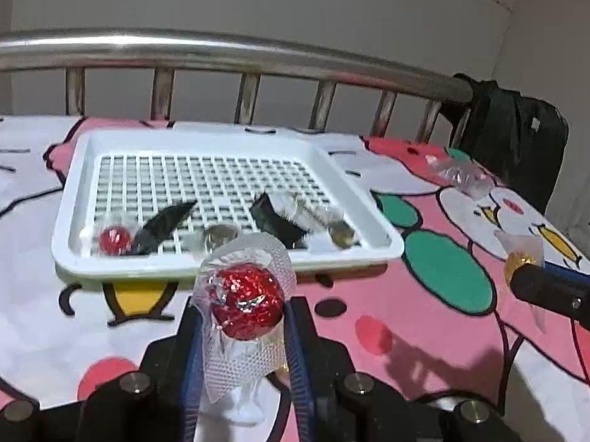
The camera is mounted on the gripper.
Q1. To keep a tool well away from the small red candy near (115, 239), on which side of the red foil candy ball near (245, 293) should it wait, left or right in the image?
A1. right

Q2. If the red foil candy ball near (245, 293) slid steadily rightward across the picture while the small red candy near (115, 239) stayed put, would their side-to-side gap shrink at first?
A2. no

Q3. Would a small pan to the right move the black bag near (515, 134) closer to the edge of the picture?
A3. no

